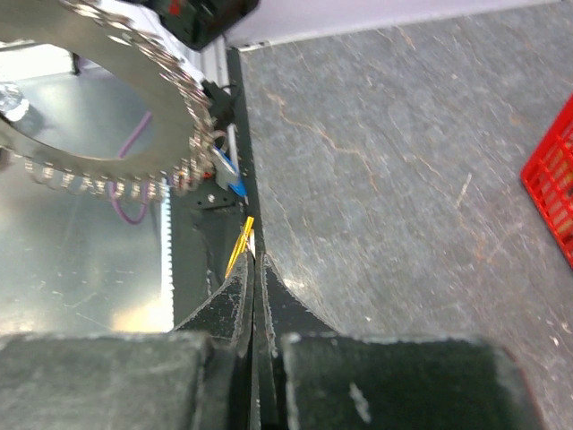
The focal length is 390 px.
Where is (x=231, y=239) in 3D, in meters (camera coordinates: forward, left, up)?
(0.574, 0.083, -0.037)

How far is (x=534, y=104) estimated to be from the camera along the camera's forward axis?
67.5 centimetres

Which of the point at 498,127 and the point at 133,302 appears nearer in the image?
the point at 133,302

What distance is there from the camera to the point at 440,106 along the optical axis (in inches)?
26.65

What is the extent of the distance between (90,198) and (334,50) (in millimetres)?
516

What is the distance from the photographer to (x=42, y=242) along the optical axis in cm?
57.7

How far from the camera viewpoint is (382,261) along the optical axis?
22.03 inches

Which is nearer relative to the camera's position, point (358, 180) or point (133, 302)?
point (133, 302)

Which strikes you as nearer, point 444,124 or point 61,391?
point 61,391

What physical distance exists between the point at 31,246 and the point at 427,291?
59.4 cm

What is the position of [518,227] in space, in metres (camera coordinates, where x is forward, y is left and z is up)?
(0.579, -0.335, -0.019)

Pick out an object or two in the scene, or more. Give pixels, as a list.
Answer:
- keyring [106,116]

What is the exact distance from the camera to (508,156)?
63.1 centimetres

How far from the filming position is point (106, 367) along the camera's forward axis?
0.03 meters

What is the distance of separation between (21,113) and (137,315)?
18.13 inches

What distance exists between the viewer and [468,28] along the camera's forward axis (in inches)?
29.79

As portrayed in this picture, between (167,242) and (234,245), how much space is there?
4.00 inches

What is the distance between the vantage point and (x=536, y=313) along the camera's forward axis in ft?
1.73
